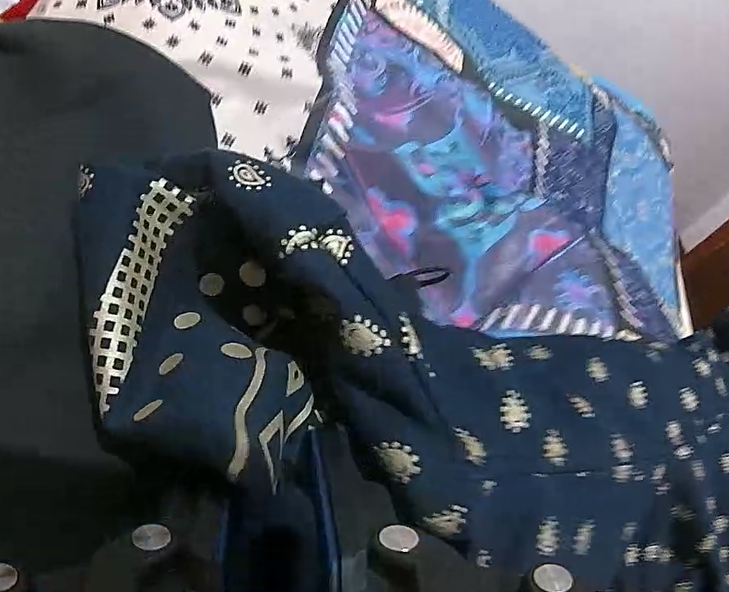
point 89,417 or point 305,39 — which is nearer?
point 89,417

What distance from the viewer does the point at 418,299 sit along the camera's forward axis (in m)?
0.253

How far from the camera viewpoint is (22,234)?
0.117 metres

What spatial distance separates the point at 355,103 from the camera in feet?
0.936

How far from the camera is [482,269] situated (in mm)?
274

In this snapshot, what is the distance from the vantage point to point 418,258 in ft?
0.889

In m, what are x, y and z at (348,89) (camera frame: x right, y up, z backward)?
(-0.006, 0.123, -0.285)

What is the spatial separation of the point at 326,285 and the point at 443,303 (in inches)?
6.52

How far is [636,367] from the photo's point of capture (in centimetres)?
20.7

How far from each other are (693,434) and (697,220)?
2149 mm

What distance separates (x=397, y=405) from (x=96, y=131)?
0.130 metres

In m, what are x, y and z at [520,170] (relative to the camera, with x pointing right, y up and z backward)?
(0.128, 0.101, -0.387)

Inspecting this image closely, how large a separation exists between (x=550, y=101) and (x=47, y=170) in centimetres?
44.9

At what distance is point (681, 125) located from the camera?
1.393 m

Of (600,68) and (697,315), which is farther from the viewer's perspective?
(697,315)

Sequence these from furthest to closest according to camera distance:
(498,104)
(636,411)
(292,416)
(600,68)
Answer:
(600,68), (498,104), (636,411), (292,416)

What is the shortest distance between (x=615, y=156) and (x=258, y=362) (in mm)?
530

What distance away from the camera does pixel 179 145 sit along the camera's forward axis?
0.175m

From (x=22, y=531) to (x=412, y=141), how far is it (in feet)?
0.934

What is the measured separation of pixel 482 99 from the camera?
37.7 centimetres

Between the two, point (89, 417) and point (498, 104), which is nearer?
point (89, 417)

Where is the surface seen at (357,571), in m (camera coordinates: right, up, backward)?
(0.000, -0.043, -0.071)

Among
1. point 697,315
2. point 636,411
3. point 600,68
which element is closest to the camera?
point 636,411
